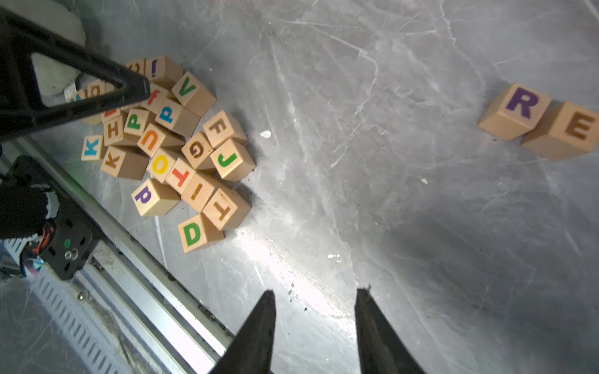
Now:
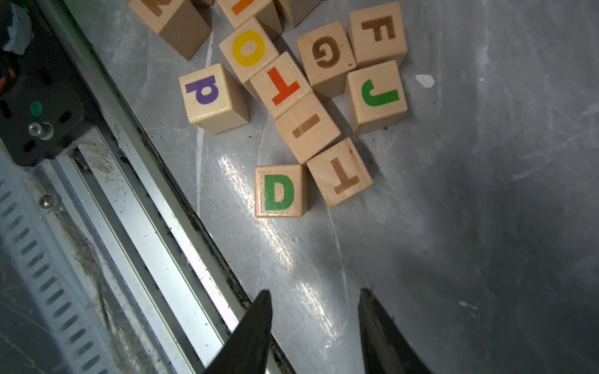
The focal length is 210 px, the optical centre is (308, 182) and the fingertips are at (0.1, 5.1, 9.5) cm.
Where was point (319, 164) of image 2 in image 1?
[208, 209]
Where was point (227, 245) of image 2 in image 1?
[186, 279]
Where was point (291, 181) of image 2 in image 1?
[197, 224]
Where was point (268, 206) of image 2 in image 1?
[189, 243]
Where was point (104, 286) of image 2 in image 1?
[122, 336]
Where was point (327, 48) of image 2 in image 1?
[196, 147]
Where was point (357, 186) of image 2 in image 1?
[230, 212]
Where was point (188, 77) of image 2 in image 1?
[135, 192]
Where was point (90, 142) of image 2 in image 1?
[99, 250]
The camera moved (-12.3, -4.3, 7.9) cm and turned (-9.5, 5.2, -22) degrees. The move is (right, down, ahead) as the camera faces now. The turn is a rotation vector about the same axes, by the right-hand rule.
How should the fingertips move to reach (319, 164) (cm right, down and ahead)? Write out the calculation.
Match in image 1: (208, 209)
Lens distortion: small
With the camera's turn undone = (208, 209) rotated by (9.5, -5.2, 22) degrees = (187, 130)
Shift in x = 187 − 319 = -132 px
Pixels from centre = 187 − 308 = -121 px
Depth = (focal length × move right − pixels from centre × move ahead) / shift = (210 × (-12.3) − (-121) × 7.9) / (-132) = (-2583 − (-955.9)) / (-132) = -1627.1 / (-132) = 12.3 cm
Right of the camera = (x − centre x) × depth / focal length = (319 − 308) × 12.3 / 210 = 0.6 cm
Down from the camera = (y − centre y) × depth / focal length = (164 − 182) × 12.3 / 210 = -1.1 cm
From the fingertips = (right, down, depth) − fingertips = (0.6, -1.1, 12.3) − (0.1, 5.1, 9.5) = (0.5, -6.2, 2.8) cm
Between the fingers? no
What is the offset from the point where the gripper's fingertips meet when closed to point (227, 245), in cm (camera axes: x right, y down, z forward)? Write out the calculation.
Match in image 1: (186, 279)
Lens distortion: small
With the camera's turn undone = (186, 279) rotated by (9.5, -5.2, 22) degrees = (143, 189)
Shift in x = 143 − 227 = -84 px
Pixels from centre = 143 − 308 = -165 px
Depth = (focal length × move right − pixels from centre × move ahead) / shift = (210 × (-12.3) − (-165) × 7.9) / (-84) = (-2583 − (-1303.5)) / (-84) = -1279.5 / (-84) = 15.2 cm
Right of the camera ≈ -5.9 cm
Down from the camera ≈ 4.3 cm
From the fingertips = (right, down, depth) − fingertips = (-5.9, 4.3, 15.2) − (0.1, 5.1, 9.5) = (-6.0, -0.8, 5.7) cm
Between the fingers? no
